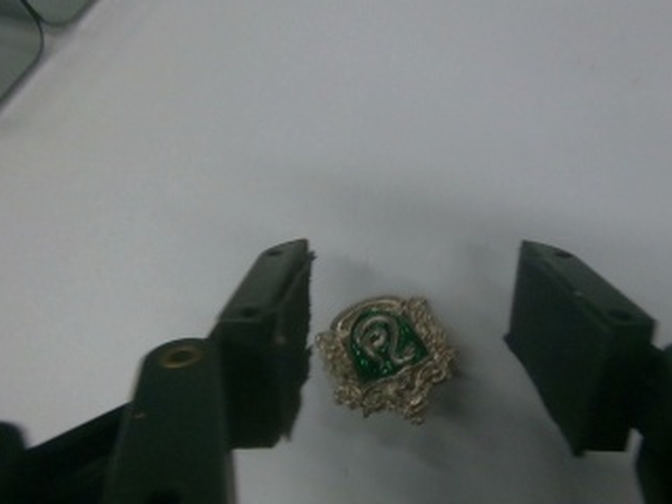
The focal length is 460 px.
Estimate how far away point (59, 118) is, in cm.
18.2
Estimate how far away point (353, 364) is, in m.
0.122
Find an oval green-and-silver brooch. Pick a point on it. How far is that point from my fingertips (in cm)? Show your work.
Where the fingertips would meet: pixel (403, 278), depth: about 11.2 cm
Oval green-and-silver brooch: pixel (387, 351), depth: about 12.3 cm
Forward = object depth - fingertip depth = 12.3 - 11.2 = 1.1 cm
Right of the fingertips: about -0.3 cm
Down from the fingertips: about 2.0 cm
Straight-line distance = sqrt(forward^2 + right^2 + down^2) = sqrt(1.1^2 + (-0.3)^2 + 2.0^2) = 2.3 cm
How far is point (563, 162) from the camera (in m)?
0.149
